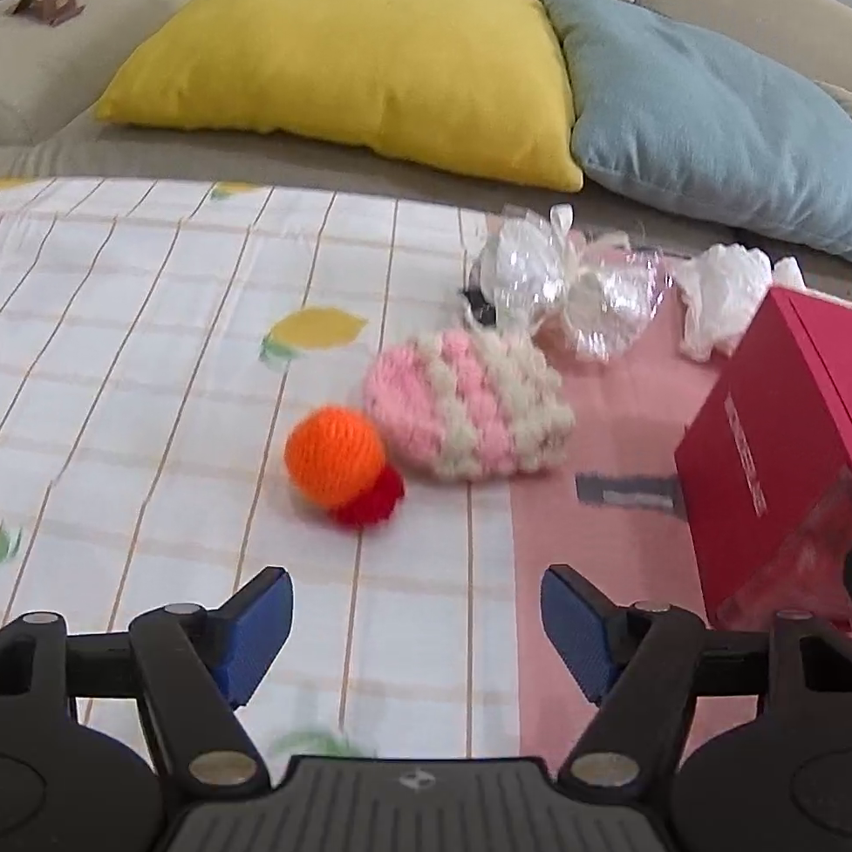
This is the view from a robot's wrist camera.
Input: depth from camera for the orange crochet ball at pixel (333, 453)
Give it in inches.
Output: around 10.5 in
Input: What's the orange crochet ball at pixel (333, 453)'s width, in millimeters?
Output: around 42 mm
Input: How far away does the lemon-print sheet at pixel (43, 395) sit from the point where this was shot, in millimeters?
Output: around 314 mm
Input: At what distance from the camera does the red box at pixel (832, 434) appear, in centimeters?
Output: around 20.9 cm
